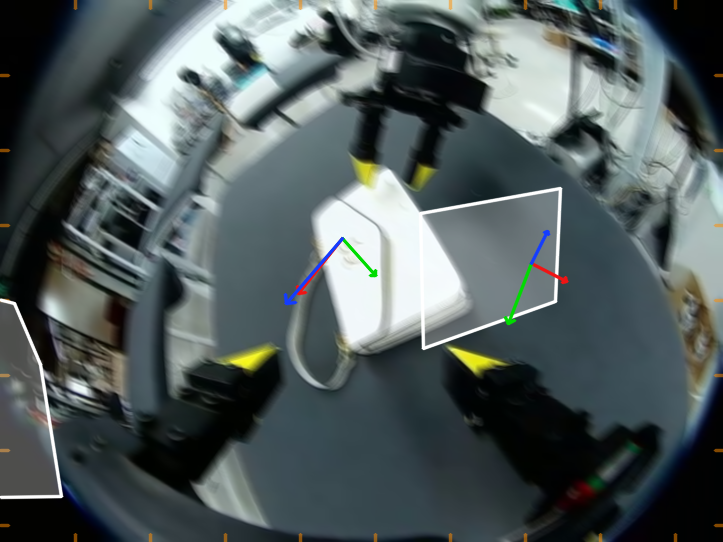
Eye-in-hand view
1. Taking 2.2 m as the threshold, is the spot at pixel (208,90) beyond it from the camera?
yes
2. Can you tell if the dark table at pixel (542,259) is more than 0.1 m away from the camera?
yes
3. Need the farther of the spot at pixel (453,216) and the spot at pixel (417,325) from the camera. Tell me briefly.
I'd go with the spot at pixel (453,216).
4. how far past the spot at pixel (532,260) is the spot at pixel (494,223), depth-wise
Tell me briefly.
Looks like 0.039 m.
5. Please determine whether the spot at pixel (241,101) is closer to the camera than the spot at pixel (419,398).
no
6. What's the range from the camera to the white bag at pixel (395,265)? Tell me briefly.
Close to 0.239 m.
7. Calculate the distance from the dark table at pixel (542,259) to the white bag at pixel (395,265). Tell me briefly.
About 0.179 m, straight-line.
